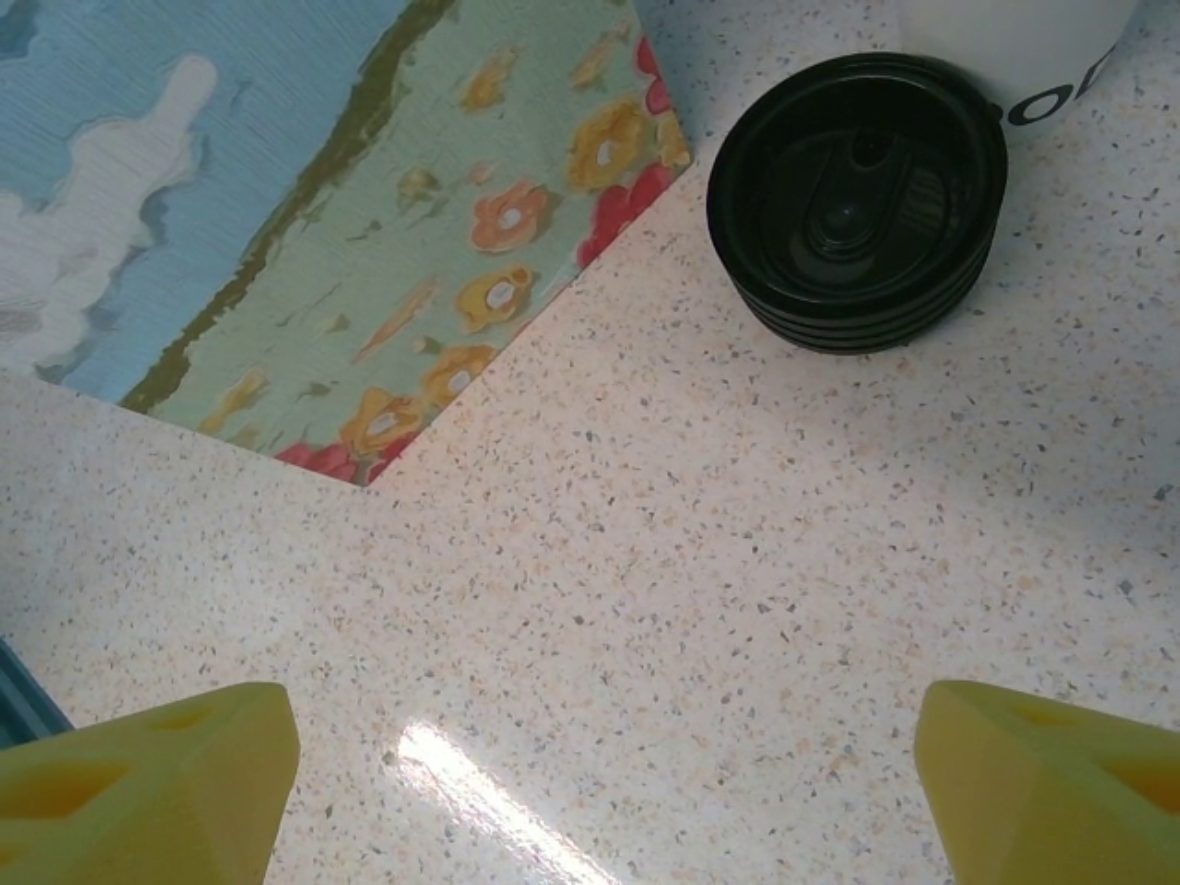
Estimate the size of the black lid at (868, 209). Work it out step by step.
Actual span ≈ 9.4 cm
Edge pixels: (800, 73), (927, 326)
Span in the image = √((927 - 800)² + (326 - 73)²) = 283 px
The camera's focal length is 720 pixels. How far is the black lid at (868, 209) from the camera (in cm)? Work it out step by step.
Distance from the camera = focal length · actual span / span in the image = 720 · 9.4 / 283 = 23.9 cm
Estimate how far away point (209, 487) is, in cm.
37.3
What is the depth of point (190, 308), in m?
0.211
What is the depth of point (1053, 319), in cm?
24.5
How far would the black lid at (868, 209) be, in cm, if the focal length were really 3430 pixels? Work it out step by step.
Distance from the camera = focal length · actual span / span in the image = 3430 · 9.4 / 283 = 113.9 cm
